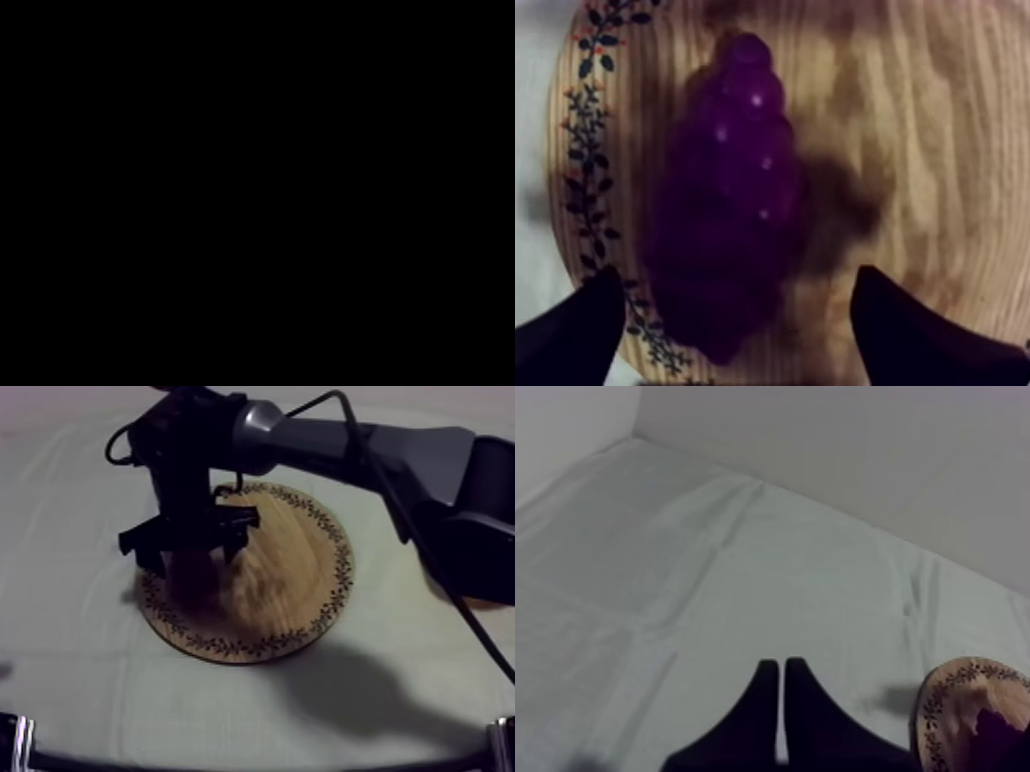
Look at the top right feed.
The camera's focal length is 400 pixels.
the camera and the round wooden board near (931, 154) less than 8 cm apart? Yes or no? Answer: No.
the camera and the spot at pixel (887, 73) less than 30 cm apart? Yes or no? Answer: Yes.
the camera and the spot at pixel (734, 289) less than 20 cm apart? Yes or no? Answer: Yes.
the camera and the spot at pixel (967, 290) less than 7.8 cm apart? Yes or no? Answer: No.
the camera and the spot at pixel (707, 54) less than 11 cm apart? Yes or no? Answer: No.
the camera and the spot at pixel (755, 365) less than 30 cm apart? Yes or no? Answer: Yes.
